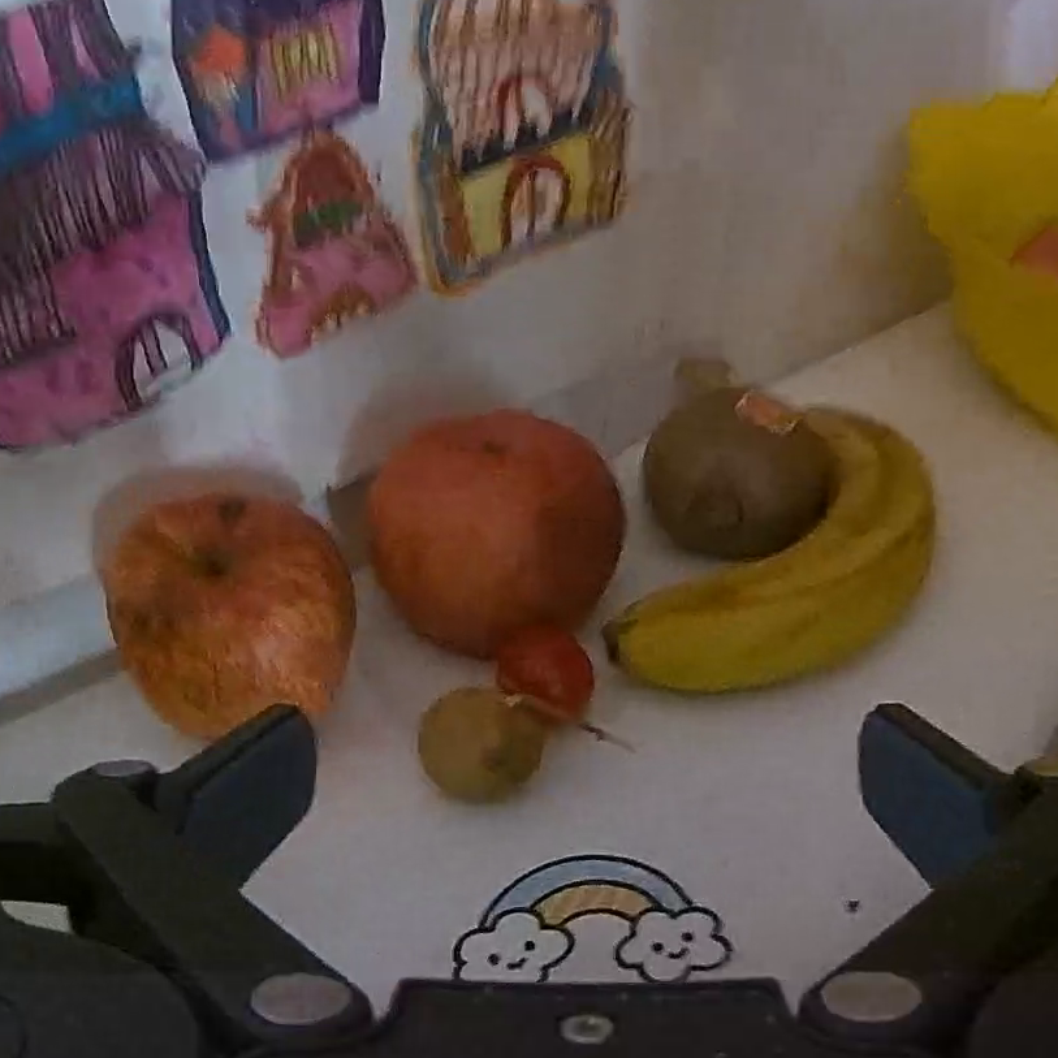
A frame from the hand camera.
Input: If a robot asked for the rightmost of the long banana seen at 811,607 and the small fruit seen at 479,741 picked the long banana, did it make a mistake?
Output: no
Input: A cursor meant for the long banana was placed on the small fruit seen at 479,741 by mistake. Which direction, as seen in this photo, corrects it: right or left?
Output: right
